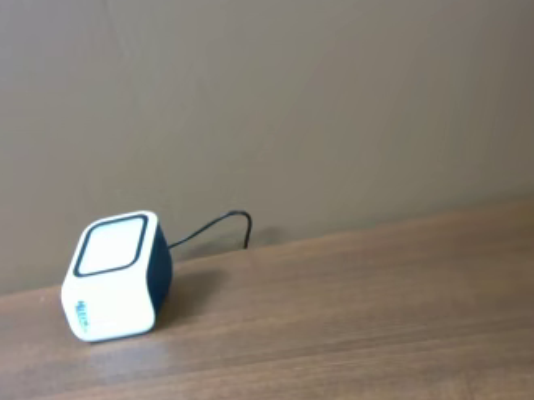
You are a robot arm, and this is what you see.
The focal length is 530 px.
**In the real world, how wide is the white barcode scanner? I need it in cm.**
Roughly 10.8 cm

